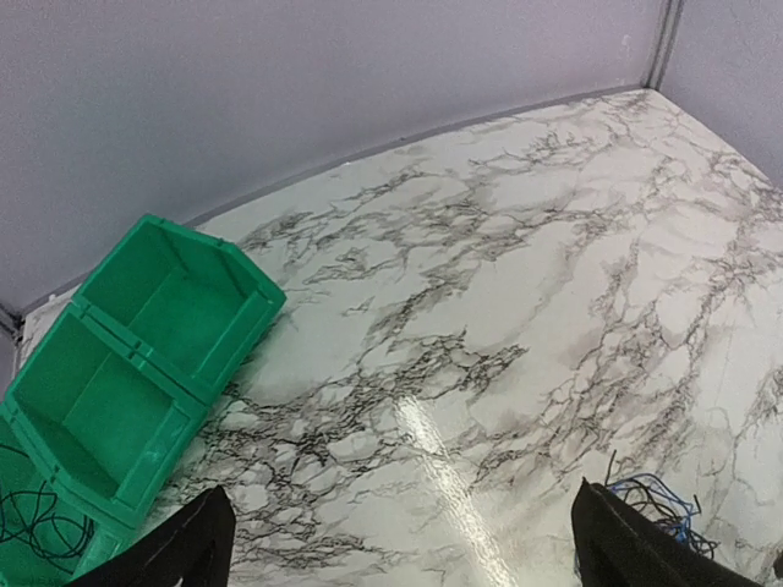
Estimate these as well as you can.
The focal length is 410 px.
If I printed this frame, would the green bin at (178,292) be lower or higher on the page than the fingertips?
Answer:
The green bin at (178,292) is higher in the frame.
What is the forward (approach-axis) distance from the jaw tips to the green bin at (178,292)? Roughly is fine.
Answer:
Around 31 cm to go.
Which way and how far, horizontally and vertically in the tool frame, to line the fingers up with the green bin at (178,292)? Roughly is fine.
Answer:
The in-plane displacement from the gripper axis to the green bin at (178,292) amounts to 24 cm to the left and 7 cm down.
